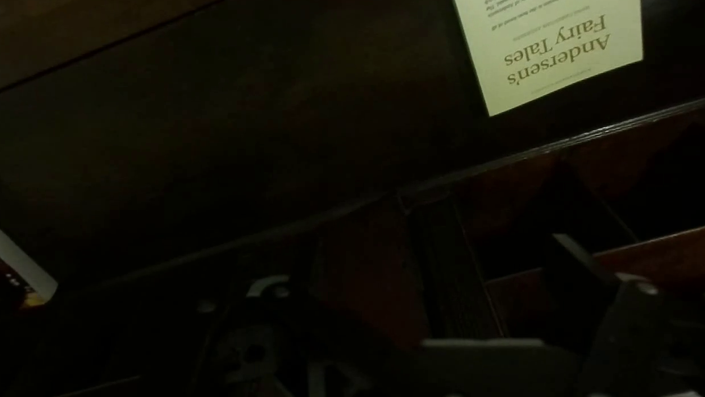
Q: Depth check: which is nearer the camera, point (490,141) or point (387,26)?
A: Point (387,26).
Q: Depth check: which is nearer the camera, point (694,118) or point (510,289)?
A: Point (510,289).
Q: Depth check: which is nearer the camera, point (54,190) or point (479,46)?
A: Point (479,46).
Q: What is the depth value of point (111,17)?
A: Approx. 34.2 cm.
